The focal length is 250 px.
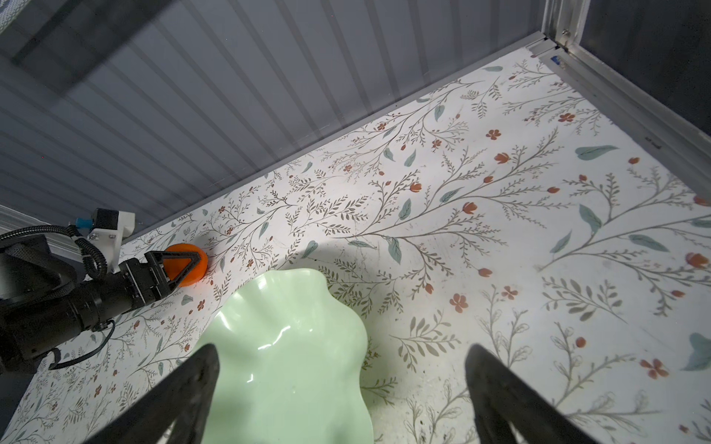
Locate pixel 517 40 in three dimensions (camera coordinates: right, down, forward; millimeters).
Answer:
(289, -273, 412)

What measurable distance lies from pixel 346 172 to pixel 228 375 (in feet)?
1.01

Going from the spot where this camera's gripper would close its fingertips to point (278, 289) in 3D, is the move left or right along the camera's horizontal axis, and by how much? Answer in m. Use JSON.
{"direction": "left", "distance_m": 0.075}

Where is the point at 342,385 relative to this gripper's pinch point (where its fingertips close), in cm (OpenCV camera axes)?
(0.1, 11.2, 16.1)

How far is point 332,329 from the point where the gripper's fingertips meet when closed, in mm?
182

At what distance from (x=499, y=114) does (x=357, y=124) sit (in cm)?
24.3

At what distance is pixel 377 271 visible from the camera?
308 mm

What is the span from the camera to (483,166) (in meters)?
0.31

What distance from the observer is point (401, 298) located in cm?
27.8

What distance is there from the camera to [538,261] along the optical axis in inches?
9.36

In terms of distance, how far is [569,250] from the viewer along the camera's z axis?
9.09 inches

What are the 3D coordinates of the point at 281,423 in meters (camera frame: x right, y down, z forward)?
(-0.066, 0.209, 0.268)

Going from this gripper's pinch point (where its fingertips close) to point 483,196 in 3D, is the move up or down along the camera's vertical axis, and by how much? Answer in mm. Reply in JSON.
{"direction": "up", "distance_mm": 72}

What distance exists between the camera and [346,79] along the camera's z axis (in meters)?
0.44

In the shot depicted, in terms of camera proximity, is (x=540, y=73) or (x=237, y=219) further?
(x=237, y=219)

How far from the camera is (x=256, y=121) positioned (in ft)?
1.60

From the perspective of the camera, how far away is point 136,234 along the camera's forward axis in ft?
2.24

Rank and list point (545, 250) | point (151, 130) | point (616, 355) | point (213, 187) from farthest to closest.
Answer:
1. point (213, 187)
2. point (151, 130)
3. point (545, 250)
4. point (616, 355)

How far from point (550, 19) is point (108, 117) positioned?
2.496 feet

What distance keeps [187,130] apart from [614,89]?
67.3 centimetres

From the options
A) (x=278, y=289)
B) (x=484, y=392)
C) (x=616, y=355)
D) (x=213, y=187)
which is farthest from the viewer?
(x=213, y=187)

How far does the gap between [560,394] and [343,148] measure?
0.39m

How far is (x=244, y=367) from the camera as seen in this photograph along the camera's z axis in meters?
0.31

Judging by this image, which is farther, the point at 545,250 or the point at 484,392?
the point at 545,250

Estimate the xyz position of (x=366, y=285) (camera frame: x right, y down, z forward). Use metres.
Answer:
(0.029, 0.079, 0.305)

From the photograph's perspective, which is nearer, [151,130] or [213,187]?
[151,130]

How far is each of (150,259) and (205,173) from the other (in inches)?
10.57
